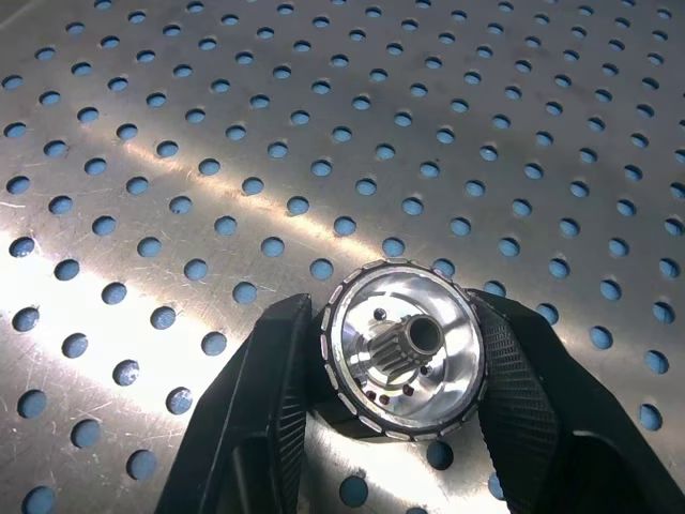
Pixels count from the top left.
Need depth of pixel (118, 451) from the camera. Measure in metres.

Around 0.098 metres.

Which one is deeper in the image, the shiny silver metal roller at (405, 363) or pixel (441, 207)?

Pixel (441, 207).

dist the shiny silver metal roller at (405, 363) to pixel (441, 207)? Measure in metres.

Around 0.064 metres.

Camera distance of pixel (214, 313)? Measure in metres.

Around 0.114 metres.

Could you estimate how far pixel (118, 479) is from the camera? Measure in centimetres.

Around 9.5 centimetres.

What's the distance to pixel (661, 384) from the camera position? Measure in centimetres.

Around 11.6 centimetres.

